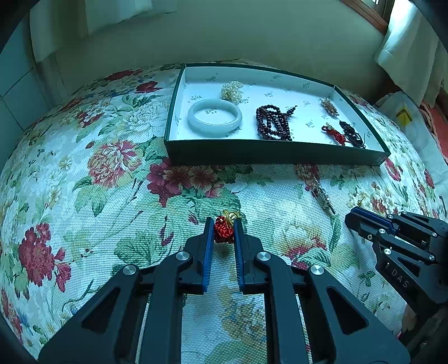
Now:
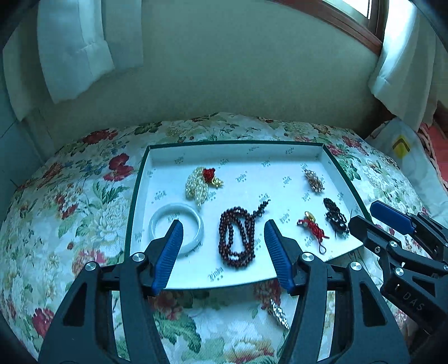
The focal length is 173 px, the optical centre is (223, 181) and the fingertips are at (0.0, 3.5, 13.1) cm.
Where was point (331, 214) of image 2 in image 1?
[348, 131]
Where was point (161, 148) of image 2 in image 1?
[197, 67]
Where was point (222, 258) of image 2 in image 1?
[263, 135]
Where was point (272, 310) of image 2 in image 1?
[316, 192]
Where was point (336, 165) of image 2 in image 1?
[348, 102]
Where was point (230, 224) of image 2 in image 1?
[267, 115]
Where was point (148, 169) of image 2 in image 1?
[183, 82]
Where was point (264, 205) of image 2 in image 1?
[292, 110]
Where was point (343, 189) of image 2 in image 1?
[355, 120]
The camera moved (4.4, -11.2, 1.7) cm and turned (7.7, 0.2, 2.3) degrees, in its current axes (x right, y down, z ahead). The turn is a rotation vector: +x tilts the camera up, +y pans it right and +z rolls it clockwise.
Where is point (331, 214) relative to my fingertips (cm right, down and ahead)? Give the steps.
In image 1: (348, 131)
Lens distortion: too large to triangulate
Depth ≈ 22.5 cm
Right of the camera ≈ 16.5 cm
Down from the camera ≈ 5.1 cm
Offset = (right, down, depth) − fingertips = (16.5, 5.1, 22.5) − (0.0, 3.5, 13.1) = (16.5, 1.6, 9.4) cm
Is that point where the fingertips would close? no
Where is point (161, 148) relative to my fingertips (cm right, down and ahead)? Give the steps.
In image 1: (197, 67)
Lens distortion: too large to triangulate
Depth ≈ 26.5 cm
Right of the camera ≈ -10.0 cm
Down from the camera ≈ -5.2 cm
Offset = (right, down, depth) − fingertips = (-10.0, -5.2, 26.5) − (0.0, 3.5, 13.1) = (-10.0, -8.7, 13.4) cm
Is that point where the fingertips would close? no
